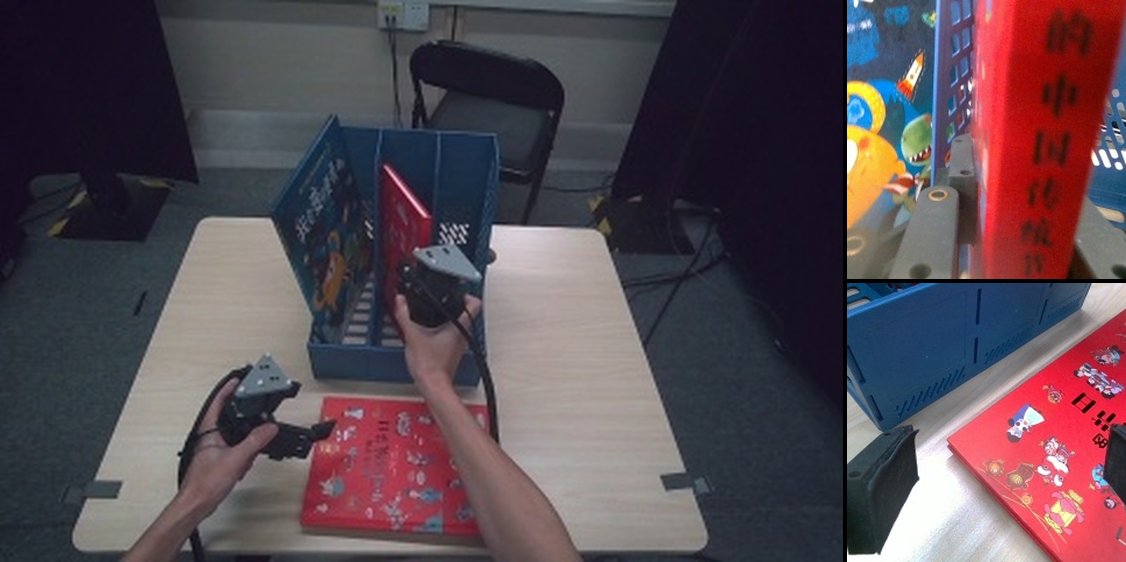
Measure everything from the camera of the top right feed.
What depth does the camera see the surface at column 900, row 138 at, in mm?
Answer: The depth is 207 mm.
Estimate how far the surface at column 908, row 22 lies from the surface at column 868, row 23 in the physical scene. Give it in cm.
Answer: Around 4 cm.
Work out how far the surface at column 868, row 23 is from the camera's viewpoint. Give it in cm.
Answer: The depth is 17 cm.
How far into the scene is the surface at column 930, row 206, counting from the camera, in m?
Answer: It's 0.07 m away.
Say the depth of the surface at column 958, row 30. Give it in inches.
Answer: Approximately 6 in.
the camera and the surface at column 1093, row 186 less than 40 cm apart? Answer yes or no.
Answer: yes
